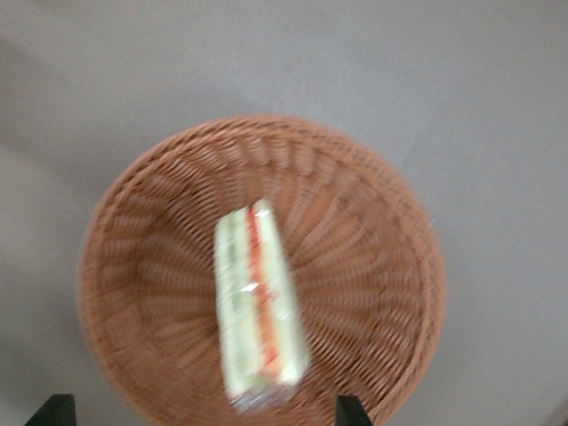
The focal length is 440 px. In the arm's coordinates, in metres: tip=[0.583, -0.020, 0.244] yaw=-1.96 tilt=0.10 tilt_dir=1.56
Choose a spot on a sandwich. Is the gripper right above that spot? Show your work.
Sandwich: at (259, 311)
Spot straight below the gripper: (242, 291)
Offset right in the picture ≈ 0.012 m
Offset up in the picture ≈ -0.011 m
Picture right, in the arm's axes = (cos(yaw), sin(yaw)) = (cos(-1.96), sin(-1.96)) = (-0.379, -0.925)
Picture up, in the arm's axes = (-sin(yaw), cos(yaw)) = (0.925, -0.379)
Move = offset right × picture right + offset up × picture up = 0.012 × (-0.379, -0.925) + (-0.011) × (0.925, -0.379) = (-0.015, -0.007) m
New position = tip + move = (0.583, -0.020) + (-0.015, -0.007) = (0.568, -0.027) m
Distance to move = √((-0.015)² + (-0.007)²) = 0.017 m
Lined up (within 0.02 m)? 0.017 < 0.02, so yes
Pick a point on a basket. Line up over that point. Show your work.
Basket: at (135, 242)
Spot straight below the gripper: (242, 291)
Offset right in the picture ≈ -0.100 m
Offset up in the picture ≈ 0.023 m
Picture right, in the arm's axes = (cos(yaw), sin(yaw)) = (cos(-1.96), sin(-1.96)) = (-0.379, -0.925)
Picture up, in the arm's axes = (-sin(yaw), cos(yaw)) = (0.925, -0.379)
Move = offset right × picture right + offset up × picture up = -0.100 × (-0.379, -0.925) + 0.023 × (0.925, -0.379) = (0.059, 0.084) m
New position = tip + move = (0.583, -0.020) + (0.059, 0.084) = (0.642, 0.064) m
Distance to move = √(0.059² + 0.084²) = 0.103 m
Already lined up (within 0.02 m)? 0.103 ≥ 0.02, so no
